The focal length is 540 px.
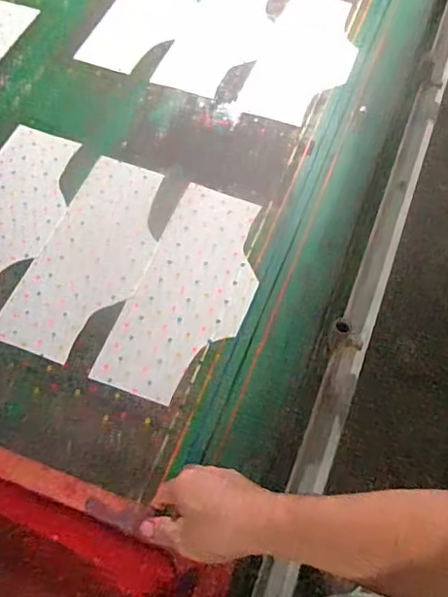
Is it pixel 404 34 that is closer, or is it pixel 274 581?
pixel 274 581

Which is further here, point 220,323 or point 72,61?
point 72,61

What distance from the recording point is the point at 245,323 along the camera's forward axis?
0.709 metres

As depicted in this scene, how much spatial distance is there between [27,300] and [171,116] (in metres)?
0.365

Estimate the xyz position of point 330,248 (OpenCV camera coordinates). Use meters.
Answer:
(0.151, -0.073, 0.751)

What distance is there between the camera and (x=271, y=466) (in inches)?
25.99

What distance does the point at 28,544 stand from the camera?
0.651 metres

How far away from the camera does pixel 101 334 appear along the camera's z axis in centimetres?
71.5

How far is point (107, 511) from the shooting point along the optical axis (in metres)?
0.602

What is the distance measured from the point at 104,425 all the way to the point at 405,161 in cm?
56.1

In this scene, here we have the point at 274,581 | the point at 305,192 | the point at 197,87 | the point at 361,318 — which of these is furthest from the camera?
the point at 197,87

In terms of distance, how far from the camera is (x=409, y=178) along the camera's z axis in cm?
78.5

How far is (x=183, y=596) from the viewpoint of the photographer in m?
0.554

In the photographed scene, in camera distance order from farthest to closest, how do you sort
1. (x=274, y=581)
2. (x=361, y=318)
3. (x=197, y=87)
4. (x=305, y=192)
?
(x=197, y=87)
(x=305, y=192)
(x=361, y=318)
(x=274, y=581)

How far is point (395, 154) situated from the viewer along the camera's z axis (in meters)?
0.802

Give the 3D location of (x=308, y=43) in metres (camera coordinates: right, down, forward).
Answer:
(0.150, -0.453, 0.915)

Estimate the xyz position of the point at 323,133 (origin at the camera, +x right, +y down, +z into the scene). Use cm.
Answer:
(15.8, -26.3, 83.1)

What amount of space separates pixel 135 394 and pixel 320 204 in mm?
367

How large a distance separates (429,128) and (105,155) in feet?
1.675

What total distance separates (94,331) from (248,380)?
0.207 metres

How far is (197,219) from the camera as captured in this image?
0.777 m

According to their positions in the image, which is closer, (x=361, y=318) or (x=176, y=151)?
(x=361, y=318)

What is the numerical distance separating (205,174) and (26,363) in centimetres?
36.3
